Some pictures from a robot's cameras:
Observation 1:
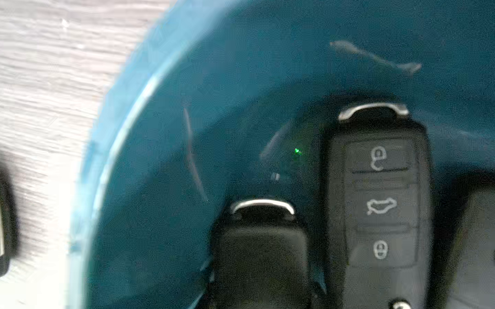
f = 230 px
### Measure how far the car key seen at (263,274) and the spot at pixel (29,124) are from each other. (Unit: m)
Around 0.152 m, point to point.

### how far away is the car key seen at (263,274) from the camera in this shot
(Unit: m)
The depth is 0.072 m.

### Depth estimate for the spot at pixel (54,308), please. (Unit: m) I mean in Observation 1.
It's about 0.166 m away.

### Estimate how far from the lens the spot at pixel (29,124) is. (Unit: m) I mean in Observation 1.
Roughly 0.143 m from the viewpoint.

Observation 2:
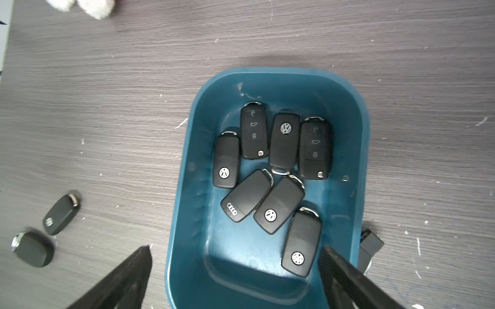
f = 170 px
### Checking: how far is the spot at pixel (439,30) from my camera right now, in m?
Its depth is about 0.191 m.

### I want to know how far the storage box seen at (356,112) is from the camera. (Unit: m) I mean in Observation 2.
0.149 m.

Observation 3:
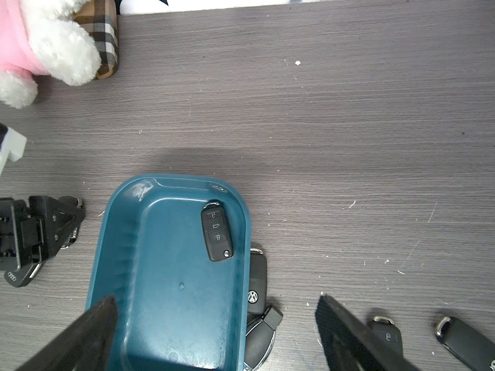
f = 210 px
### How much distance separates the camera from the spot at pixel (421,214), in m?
Maybe 0.286 m.

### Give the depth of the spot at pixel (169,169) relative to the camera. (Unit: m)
Approximately 0.299 m.

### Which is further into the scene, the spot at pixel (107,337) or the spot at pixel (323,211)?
The spot at pixel (323,211), I'd say.

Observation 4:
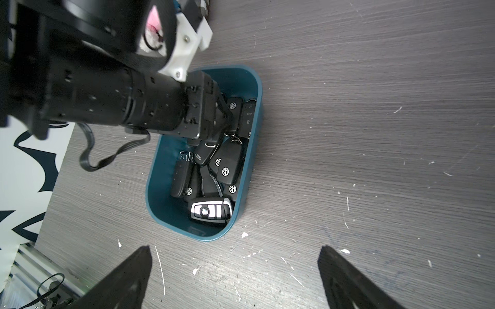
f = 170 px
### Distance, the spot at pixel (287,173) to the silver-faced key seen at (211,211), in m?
That's roughly 0.130 m.

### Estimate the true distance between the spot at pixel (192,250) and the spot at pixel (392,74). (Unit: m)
I get 0.404 m.

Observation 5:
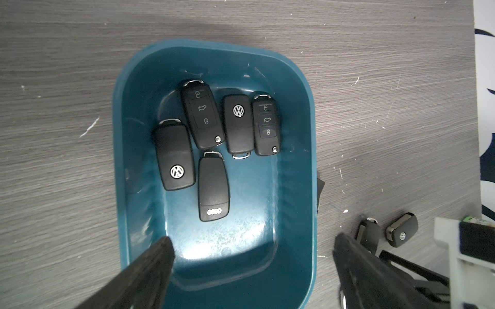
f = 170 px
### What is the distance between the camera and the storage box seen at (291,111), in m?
Maybe 0.185 m.

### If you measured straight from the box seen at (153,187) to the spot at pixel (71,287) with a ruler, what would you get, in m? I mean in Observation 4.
Roughly 0.360 m.

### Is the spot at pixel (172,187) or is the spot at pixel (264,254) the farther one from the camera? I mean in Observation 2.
The spot at pixel (172,187), it's more distant.

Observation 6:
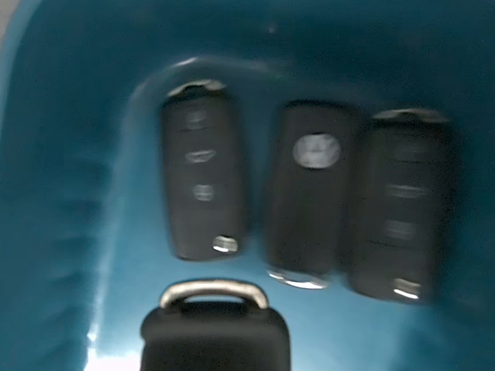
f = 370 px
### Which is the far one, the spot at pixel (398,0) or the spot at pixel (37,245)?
The spot at pixel (37,245) is deeper.

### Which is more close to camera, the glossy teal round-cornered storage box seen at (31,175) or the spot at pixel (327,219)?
The glossy teal round-cornered storage box seen at (31,175) is nearer.

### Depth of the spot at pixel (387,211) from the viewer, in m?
Looks like 0.136 m.

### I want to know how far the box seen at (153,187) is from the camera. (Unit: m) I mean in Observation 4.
Its depth is about 0.280 m.

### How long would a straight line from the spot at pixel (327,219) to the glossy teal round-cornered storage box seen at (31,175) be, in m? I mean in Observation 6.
It's about 0.101 m.

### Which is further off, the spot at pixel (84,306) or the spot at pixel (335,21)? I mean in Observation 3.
The spot at pixel (335,21) lies farther out.

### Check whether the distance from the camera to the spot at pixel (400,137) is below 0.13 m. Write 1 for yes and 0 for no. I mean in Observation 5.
0

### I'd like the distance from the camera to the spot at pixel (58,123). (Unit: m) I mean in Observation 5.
0.160 m.

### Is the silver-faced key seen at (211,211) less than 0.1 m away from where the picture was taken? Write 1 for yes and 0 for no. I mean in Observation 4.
0

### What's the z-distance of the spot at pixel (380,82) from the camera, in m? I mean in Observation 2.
I'd estimate 0.201 m.

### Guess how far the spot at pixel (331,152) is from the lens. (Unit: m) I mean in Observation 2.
Estimated at 0.193 m.

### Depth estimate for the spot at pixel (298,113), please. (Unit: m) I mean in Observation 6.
I'd say 0.139 m.

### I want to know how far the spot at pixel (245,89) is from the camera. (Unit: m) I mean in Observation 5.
Maybe 0.202 m.

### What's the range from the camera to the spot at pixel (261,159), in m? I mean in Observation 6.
Its depth is about 0.155 m.

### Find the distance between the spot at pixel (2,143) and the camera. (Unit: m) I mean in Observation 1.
Looks like 0.153 m.

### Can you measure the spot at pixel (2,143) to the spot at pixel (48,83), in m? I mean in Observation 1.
It's about 0.054 m.

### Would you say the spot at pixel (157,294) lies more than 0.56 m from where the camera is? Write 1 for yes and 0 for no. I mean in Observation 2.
0

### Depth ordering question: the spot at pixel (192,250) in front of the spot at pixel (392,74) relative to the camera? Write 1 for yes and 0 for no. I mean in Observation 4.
0

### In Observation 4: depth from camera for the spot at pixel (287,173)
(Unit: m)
The spot at pixel (287,173) sits about 0.271 m away.

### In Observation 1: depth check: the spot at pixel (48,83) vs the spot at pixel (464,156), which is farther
It's the spot at pixel (48,83).

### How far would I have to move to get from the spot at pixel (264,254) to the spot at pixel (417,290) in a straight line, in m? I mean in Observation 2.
The distance is about 0.159 m.

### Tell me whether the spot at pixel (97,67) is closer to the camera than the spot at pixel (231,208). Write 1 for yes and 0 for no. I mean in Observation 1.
0

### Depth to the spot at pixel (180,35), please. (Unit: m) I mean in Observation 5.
0.188 m.

